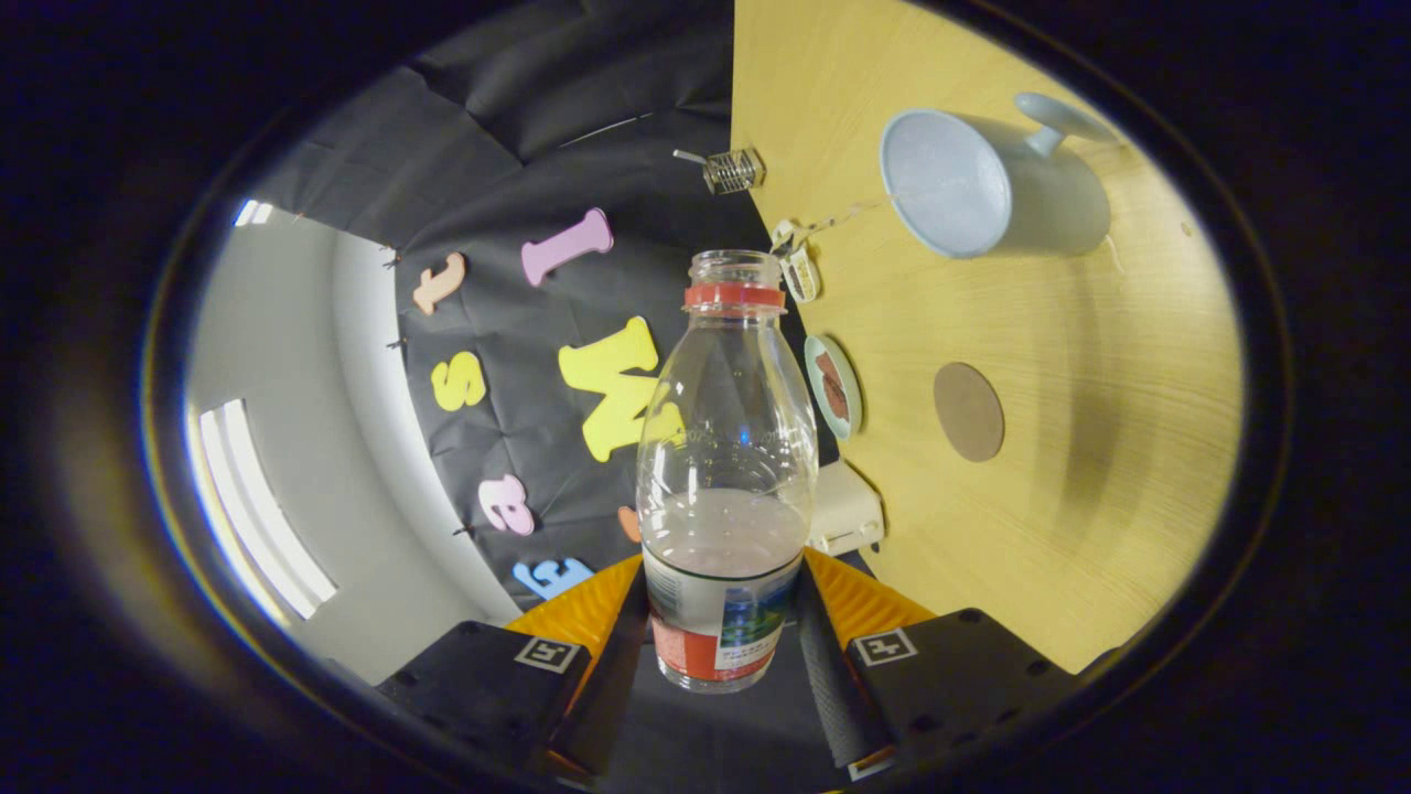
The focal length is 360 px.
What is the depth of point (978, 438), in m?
0.252
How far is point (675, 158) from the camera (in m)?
0.746
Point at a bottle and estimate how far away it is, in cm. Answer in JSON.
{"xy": [728, 453], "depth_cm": 9.3}
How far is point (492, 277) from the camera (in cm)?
92.4
